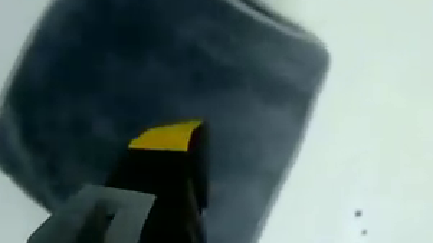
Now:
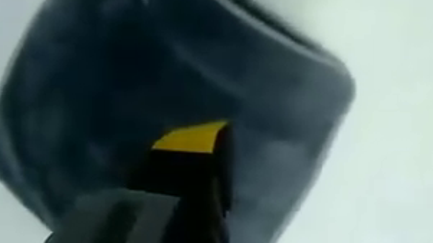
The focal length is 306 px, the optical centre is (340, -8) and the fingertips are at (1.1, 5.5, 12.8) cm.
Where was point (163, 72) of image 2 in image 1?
[168, 52]
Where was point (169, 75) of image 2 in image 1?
[173, 54]
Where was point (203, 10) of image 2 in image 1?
out of view
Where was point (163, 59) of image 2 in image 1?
[167, 40]
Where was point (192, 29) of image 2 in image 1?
[191, 14]
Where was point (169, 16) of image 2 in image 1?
[170, 4]
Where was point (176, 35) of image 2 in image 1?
[177, 19]
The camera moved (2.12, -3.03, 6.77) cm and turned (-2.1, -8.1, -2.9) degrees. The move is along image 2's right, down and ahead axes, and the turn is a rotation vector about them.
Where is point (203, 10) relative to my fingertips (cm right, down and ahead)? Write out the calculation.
In image 1: out of view, so can't triangulate
Depth ≈ 27.9 cm
Right of the camera ≈ -13.5 cm
Down from the camera ≈ 1.8 cm
Offset = (right, down, depth) - fingertips = (-13.5, 1.8, 27.9) - (1.1, 5.5, 12.8) = (-14.6, -3.7, 15.1) cm
Between the fingers? no
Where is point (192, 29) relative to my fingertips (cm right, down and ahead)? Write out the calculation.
In image 1: (191, 14)
Lens distortion: significant, but it mostly cancels in the depth
Without the rotation = (191, 14) rotated by (2.1, 8.1, 2.9) degrees = (241, -4)
Shift in x = 241 - 192 = 49 px
Pixels from centre = 241 - 340 = -99 px
Depth = (focal length * move right - pixels from centre * move ahead) / shift = (306 * 2.12 - (-99) * 6.77) / 49 = (648.72 - (-670.23)) / 49 = 1318.95 / 49 = 26.9 cm
Right of the camera ≈ -14.4 cm
Down from the camera ≈ 3.6 cm
Offset = (right, down, depth) - fingertips = (-14.4, 3.6, 26.9) - (1.1, 5.5, 12.8) = (-15.5, -1.9, 14.1) cm
Between the fingers? no
